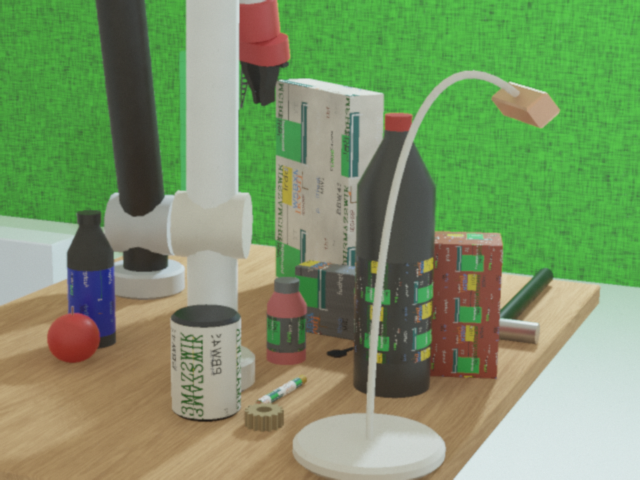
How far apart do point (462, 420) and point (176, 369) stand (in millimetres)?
308

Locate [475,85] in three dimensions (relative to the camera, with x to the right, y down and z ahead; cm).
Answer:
(54.7, -54.3, 456.9)

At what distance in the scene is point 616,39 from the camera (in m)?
4.348

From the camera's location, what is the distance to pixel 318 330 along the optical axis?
1670 mm

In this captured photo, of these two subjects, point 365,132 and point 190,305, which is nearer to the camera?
point 190,305

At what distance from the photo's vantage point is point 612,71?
14.353 feet

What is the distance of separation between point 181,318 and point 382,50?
3428mm

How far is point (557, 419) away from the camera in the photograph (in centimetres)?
326.3

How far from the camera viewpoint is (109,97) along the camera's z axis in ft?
5.694

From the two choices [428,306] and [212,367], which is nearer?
[212,367]

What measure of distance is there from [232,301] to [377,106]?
396 mm

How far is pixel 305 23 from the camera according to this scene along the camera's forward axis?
4.770 m

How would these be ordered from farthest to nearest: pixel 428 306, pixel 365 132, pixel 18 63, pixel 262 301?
pixel 18 63
pixel 262 301
pixel 365 132
pixel 428 306

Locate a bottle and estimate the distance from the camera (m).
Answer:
(286, 323), 1.540 m

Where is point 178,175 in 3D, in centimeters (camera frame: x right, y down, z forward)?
(-55.7, -25.4, 511.3)

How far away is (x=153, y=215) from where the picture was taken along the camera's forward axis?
70.93 inches

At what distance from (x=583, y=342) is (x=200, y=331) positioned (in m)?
2.707

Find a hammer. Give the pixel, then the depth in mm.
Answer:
(520, 306), 1739 mm

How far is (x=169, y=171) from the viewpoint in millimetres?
5125
